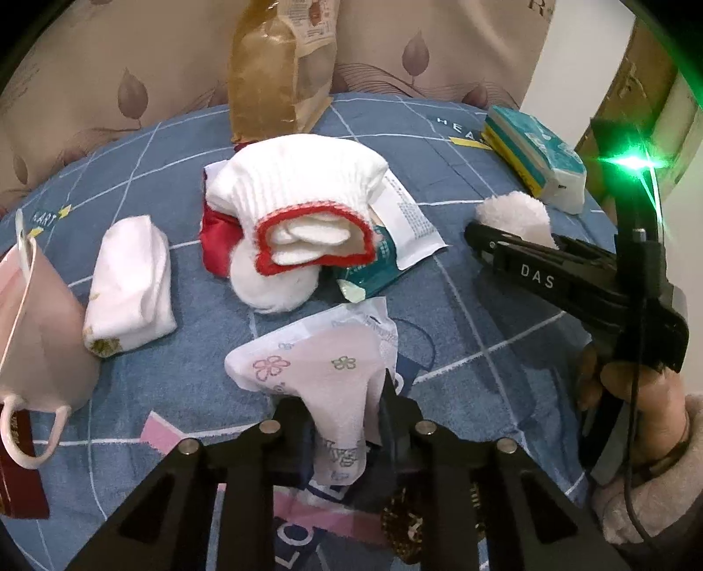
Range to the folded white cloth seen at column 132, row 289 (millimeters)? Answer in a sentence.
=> It's roughly 111 millimeters from the lens.
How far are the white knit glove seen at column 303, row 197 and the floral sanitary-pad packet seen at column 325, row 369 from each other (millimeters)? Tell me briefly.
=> Approximately 69 millimeters.
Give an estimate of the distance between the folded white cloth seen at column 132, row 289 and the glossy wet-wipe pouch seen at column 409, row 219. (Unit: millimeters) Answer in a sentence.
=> I'd say 169 millimeters.
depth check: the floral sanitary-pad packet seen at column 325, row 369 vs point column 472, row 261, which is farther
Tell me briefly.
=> Point column 472, row 261, by depth.
